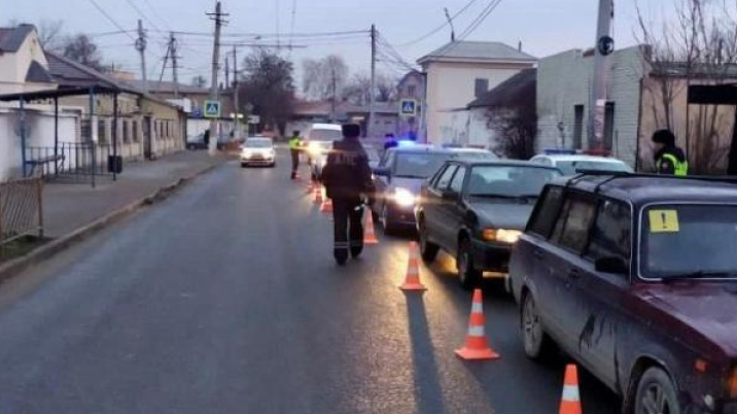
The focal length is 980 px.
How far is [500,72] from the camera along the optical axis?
67200mm

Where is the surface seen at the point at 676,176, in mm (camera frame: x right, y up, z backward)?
(2184, 214, -6950)

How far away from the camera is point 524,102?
42.5 meters

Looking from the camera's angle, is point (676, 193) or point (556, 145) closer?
point (676, 193)

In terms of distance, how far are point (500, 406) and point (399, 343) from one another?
6.48 ft

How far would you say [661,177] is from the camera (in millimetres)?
7150

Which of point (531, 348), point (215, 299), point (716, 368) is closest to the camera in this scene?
point (716, 368)

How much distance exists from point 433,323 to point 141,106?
157 ft

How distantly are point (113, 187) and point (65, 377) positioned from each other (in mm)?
21812

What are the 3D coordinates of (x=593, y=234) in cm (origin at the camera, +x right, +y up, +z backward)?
(154, -19, -671)

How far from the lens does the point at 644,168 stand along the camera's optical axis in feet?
95.8

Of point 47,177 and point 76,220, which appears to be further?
point 47,177

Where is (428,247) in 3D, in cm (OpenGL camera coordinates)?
(85, -57, -1374)

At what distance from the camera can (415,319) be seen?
30.8 feet

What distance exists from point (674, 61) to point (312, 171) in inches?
503

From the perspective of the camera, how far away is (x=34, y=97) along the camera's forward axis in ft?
90.6

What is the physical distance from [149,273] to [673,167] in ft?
22.0

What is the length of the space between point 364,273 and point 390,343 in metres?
4.10

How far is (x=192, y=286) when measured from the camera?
11.1 meters

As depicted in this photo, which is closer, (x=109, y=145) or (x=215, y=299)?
(x=215, y=299)

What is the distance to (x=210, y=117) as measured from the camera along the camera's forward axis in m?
60.3

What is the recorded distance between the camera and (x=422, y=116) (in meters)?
61.6

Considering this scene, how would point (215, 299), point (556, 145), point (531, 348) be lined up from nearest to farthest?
point (531, 348) < point (215, 299) < point (556, 145)
